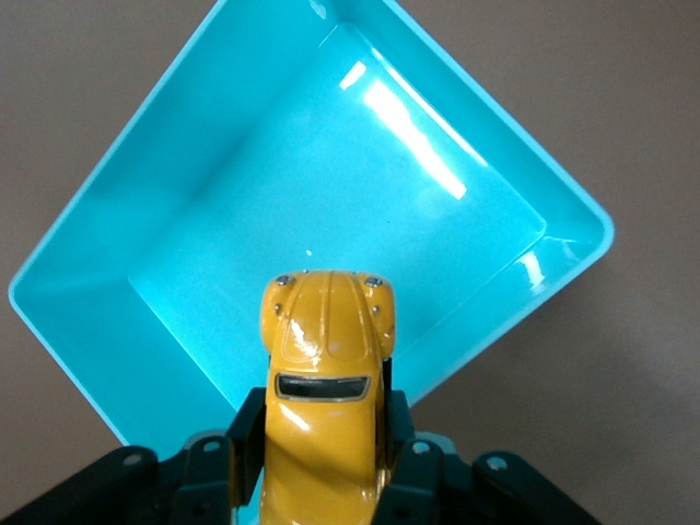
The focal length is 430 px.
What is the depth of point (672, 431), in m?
0.29
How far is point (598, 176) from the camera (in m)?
0.29
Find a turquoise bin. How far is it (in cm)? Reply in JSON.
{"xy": [312, 136], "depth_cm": 33.3}
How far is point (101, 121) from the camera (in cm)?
38.1
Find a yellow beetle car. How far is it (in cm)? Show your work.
Pixel: (326, 322)
Edge pixels: (265, 397), (382, 398)
Apparent size = sqrt((382 - 265)**2 + (398 - 397)**2) = 117 px
Actual size ~ 3.7 cm
Distance = focal length * actual size / apparent size = 430 * 3.7 / 117 = 13.6 cm
